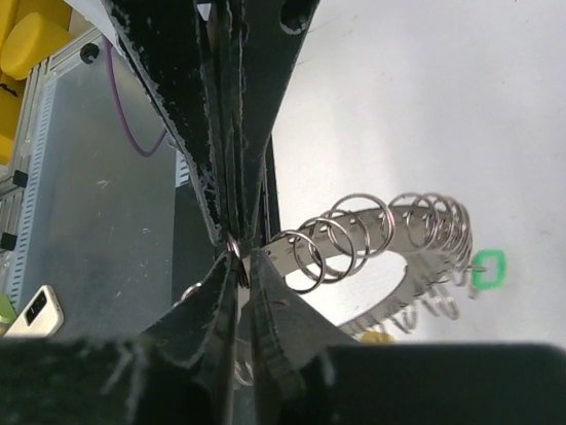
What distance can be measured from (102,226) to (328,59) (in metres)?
0.391

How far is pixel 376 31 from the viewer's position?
1.634 feet

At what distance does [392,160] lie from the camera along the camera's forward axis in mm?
436

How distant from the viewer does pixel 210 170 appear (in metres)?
0.119

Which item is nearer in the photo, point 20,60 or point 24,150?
point 24,150

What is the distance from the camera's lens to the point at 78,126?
2.480ft

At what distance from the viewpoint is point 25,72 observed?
6.692ft

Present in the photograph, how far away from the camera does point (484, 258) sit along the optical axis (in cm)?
36.8

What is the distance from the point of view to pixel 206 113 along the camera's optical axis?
0.345ft

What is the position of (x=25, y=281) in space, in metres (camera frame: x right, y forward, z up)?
(-0.417, 0.683, -0.111)

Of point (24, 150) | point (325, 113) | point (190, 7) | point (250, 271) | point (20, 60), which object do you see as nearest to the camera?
point (190, 7)

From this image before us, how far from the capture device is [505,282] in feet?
1.165

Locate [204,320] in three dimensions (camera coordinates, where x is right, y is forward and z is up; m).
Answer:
(-0.015, 0.086, -0.021)

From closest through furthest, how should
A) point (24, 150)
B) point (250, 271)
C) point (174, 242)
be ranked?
1. point (250, 271)
2. point (174, 242)
3. point (24, 150)

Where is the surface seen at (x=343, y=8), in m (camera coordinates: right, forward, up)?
(0.072, 0.534, 0.244)

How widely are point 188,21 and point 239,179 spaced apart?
0.048 meters

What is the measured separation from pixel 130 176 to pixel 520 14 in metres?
0.508

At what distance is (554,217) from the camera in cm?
35.4

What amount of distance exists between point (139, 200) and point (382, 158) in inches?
13.51

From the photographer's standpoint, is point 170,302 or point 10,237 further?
point 10,237

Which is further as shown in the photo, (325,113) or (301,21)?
(325,113)

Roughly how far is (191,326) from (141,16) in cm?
6.0

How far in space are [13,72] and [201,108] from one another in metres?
2.417
